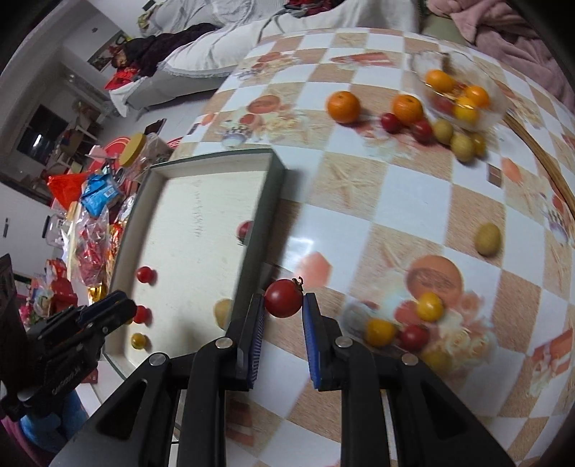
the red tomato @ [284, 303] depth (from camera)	5 in
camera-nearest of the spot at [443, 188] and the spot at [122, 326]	the spot at [443, 188]
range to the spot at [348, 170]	8 in
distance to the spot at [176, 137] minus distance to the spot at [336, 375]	52 in
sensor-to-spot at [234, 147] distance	10 in
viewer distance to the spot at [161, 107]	70 in
